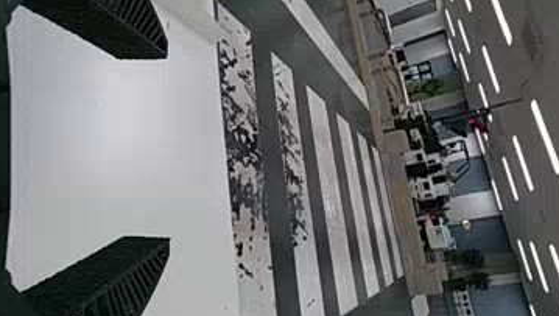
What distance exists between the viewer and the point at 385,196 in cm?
590.9

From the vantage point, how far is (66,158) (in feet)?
1.266

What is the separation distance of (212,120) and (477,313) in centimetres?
1459.3

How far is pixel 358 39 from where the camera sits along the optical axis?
6.968 meters

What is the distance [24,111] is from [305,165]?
8.865 ft

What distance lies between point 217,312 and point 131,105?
339 mm

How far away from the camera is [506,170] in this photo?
9.173 meters

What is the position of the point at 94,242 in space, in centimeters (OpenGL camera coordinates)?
(-20.9, -9.5, -39.2)

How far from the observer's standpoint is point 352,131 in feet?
16.102

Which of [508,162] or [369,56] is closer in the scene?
[369,56]

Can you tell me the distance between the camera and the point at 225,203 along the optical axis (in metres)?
0.622

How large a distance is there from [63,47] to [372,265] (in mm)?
4299

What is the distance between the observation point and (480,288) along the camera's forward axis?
12122 millimetres

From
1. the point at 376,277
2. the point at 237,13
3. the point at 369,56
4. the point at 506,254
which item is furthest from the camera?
the point at 506,254

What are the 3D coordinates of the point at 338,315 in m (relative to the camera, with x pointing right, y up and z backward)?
(0.503, -1.330, -2.878)

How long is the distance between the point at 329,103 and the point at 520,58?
12.532ft

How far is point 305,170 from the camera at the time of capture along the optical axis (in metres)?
2.992

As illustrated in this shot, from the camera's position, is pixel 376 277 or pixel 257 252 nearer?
pixel 257 252

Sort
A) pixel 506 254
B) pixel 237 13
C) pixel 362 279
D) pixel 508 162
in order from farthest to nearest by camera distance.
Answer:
pixel 506 254 > pixel 508 162 > pixel 362 279 > pixel 237 13

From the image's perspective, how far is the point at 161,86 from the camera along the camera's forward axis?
545mm

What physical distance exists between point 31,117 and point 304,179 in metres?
2.609

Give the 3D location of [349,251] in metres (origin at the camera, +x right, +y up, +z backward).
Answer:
(0.730, -0.968, -3.515)

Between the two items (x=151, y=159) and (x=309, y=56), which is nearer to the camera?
(x=151, y=159)
